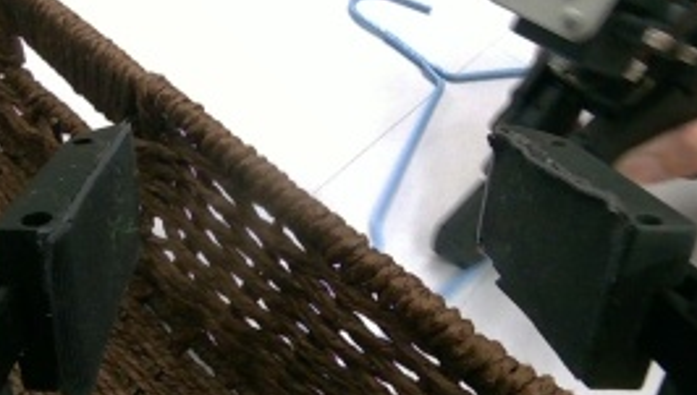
Order the surface at (218, 359) and the surface at (305, 370) by distance to the camera: which is closest? the surface at (305, 370)
The surface at (234, 45) or the surface at (577, 312), which one's closer? the surface at (577, 312)
Distance from camera: which is greater, the surface at (155, 113) or the surface at (449, 323)? the surface at (155, 113)
please estimate depth for the surface at (559, 336) 96 millimeters
Report the point-to-point distance between the surface at (449, 323) and the surface at (305, 370). 61 millimeters
